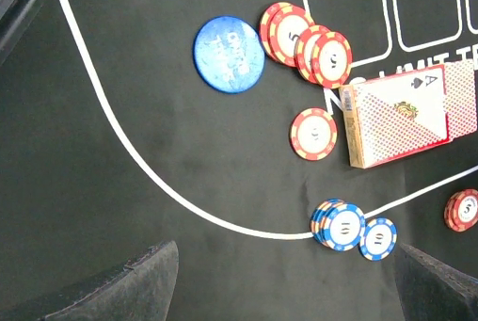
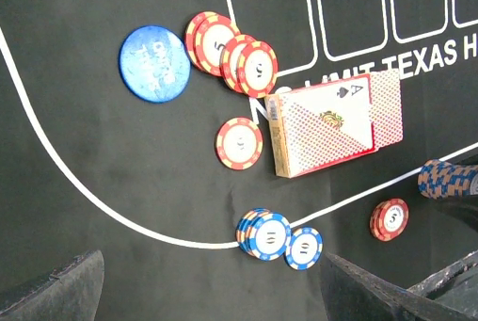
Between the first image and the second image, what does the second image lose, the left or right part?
Left
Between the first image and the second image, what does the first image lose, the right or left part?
Right
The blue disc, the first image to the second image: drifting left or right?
Left
